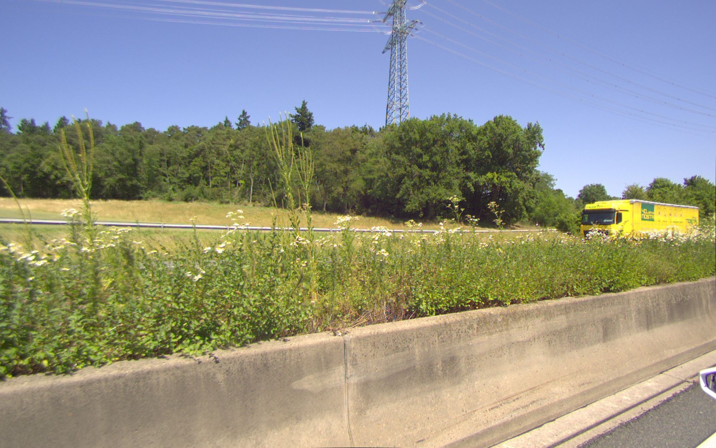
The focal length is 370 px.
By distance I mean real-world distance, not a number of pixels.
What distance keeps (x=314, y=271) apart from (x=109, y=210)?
81659mm

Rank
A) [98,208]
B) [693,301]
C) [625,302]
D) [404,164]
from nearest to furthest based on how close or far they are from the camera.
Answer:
[625,302]
[693,301]
[404,164]
[98,208]

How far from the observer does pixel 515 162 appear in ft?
217

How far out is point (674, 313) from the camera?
4.84 metres

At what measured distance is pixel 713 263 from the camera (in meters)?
6.04

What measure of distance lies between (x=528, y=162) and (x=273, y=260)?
71.1m

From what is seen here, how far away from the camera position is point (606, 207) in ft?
93.3

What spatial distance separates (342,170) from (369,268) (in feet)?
227

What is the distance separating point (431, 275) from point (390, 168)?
5767 cm

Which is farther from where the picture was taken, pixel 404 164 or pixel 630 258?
pixel 404 164

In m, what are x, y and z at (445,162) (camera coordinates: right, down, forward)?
(13.52, -9.77, 58.32)

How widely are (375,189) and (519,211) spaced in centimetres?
2576

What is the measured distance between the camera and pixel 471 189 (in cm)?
6809

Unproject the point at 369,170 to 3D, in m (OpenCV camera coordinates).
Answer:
(1.67, -10.58, 71.43)

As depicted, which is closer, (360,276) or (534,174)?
(360,276)

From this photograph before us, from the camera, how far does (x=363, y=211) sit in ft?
242

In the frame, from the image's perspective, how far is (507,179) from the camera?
2316 inches

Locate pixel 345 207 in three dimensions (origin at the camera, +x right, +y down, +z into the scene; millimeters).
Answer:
(-3110, -3751, 76144)

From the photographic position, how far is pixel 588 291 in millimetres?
3848

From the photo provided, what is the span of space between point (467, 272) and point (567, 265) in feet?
4.98

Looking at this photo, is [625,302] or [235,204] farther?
[235,204]

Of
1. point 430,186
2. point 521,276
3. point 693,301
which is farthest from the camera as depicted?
point 430,186

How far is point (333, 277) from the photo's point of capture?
3.89 metres
